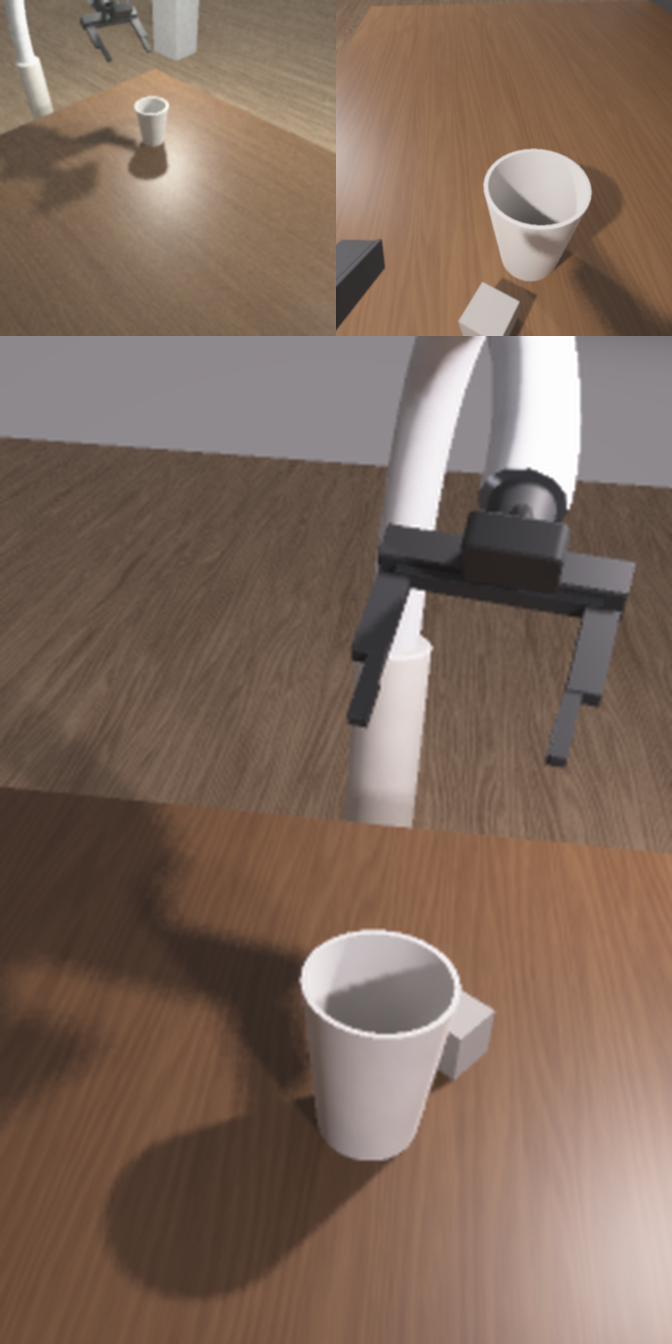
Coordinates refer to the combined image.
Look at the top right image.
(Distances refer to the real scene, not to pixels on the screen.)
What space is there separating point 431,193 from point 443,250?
0.278ft

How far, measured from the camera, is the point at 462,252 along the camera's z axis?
314 millimetres

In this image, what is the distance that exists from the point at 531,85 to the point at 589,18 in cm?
43.6

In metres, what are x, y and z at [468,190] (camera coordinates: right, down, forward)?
(-0.045, 0.028, 0.376)

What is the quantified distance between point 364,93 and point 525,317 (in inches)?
18.41

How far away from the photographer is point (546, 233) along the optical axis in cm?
21.0

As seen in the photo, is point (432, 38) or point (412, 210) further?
point (432, 38)

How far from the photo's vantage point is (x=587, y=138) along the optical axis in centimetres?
45.0

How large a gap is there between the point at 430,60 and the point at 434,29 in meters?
0.177

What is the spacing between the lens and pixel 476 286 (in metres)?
0.288

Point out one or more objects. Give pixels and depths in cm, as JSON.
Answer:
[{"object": "cup", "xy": [535, 202], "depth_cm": 30.2}, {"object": "block", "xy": [489, 313], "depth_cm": 23.6}]

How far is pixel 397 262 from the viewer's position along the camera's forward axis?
0.307 meters

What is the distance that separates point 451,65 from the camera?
0.624 metres

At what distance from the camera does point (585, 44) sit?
710 mm

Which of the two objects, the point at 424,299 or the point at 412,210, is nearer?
the point at 424,299

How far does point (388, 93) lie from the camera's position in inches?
21.36

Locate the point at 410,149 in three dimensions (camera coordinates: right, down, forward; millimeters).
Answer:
(-135, -26, 432)

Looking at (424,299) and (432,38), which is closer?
(424,299)
